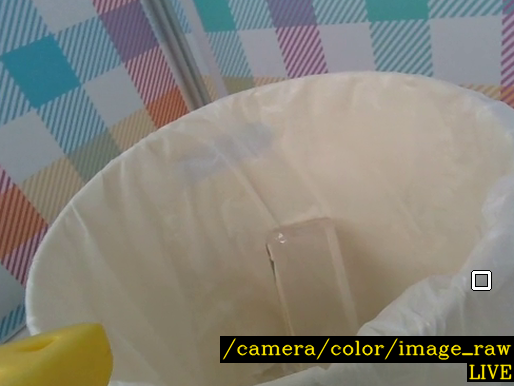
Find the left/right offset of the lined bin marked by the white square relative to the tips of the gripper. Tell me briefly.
Should be 0.058 meters to the right.
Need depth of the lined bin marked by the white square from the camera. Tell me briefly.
0.141 meters, roughly.
